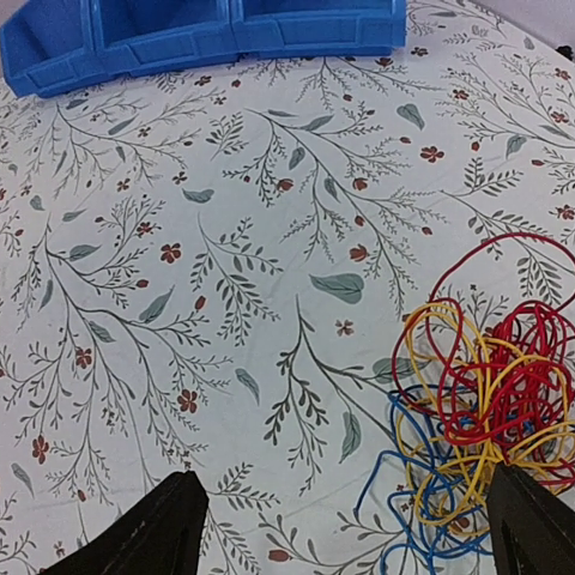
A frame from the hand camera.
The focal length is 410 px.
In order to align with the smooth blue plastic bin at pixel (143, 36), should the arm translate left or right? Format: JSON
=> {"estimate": "left"}
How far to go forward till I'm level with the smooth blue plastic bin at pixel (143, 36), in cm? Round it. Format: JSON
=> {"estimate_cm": 33}
